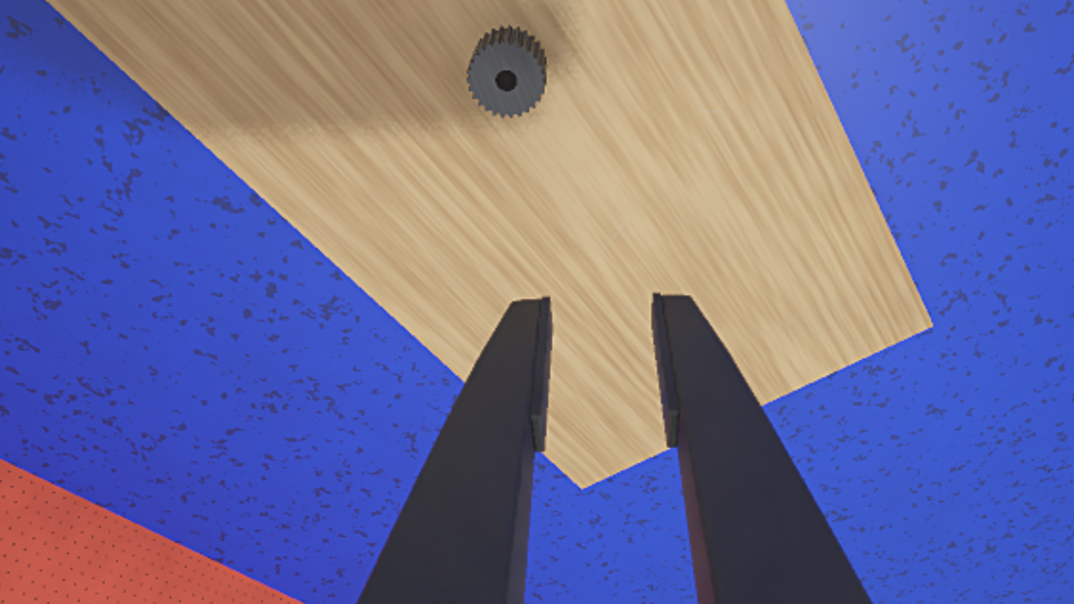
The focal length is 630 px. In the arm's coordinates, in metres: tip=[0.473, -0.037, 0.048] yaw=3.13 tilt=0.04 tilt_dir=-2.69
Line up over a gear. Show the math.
Gear: at (507, 58)
Where the gripper would land: (582, 103)
Gap right in the picture ~ -0.024 m
Gap up in the picture ~ 0.024 m
Picture right, in the arm's axes = (cos(yaw), sin(yaw)) = (cos(3.13), sin(3.13)) = (-1.000, 0.012)
Picture up, in the arm's axes = (-sin(yaw), cos(yaw)) = (-0.012, -1.000)
Move = gap right * picture right + gap up * picture up = -0.024 * (-1.000, 0.012) + 0.024 * (-0.012, -1.000) = (0.024, -0.024) m
Target = tip + move = (0.473, -0.037) + (0.024, -0.024) = (0.497, -0.061) m
Length of the move = sqrt(0.024**2 + (-0.024)**2) = 0.034 m
Already lined up (within 0.02 m)? 0.034 >= 0.02, so no
